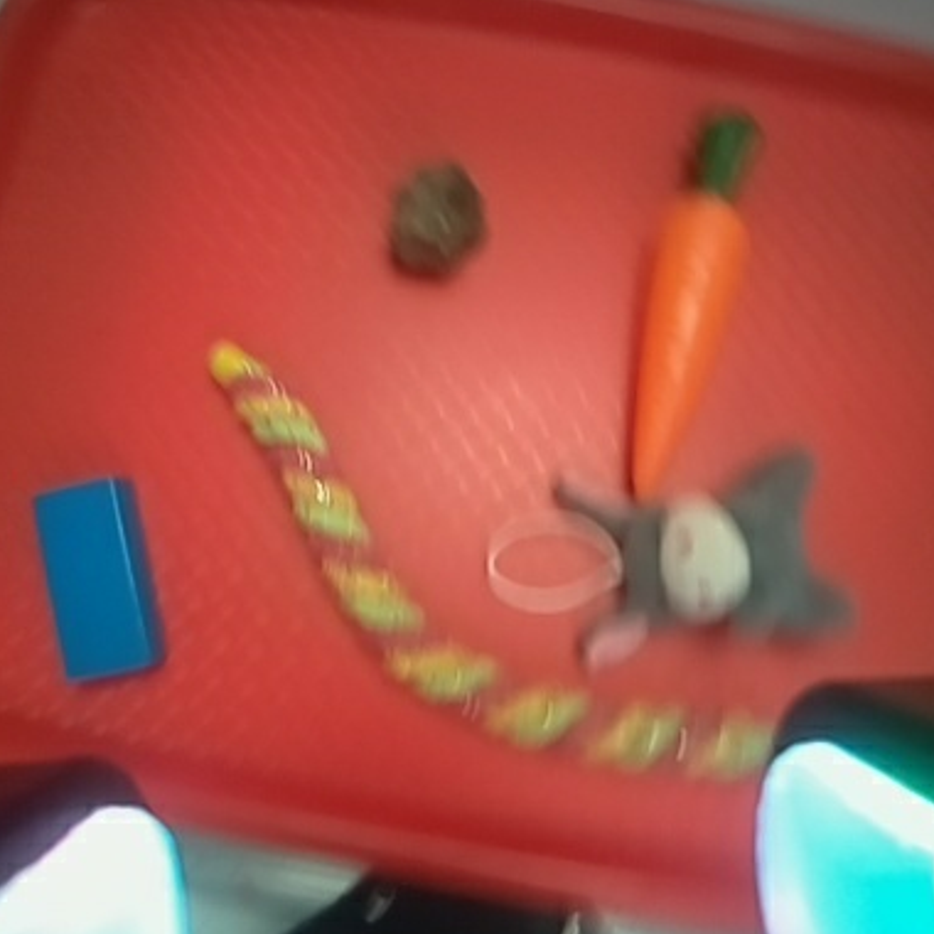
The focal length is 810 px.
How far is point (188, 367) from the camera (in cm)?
27.5
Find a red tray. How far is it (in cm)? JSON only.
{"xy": [151, 138], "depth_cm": 28.3}
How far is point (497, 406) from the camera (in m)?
0.28
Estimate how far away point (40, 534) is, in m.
0.26
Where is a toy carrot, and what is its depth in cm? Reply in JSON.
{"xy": [684, 306], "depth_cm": 26.7}
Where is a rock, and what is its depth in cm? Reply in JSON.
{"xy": [436, 217], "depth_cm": 27.1}
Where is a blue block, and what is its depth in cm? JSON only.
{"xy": [97, 576], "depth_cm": 25.9}
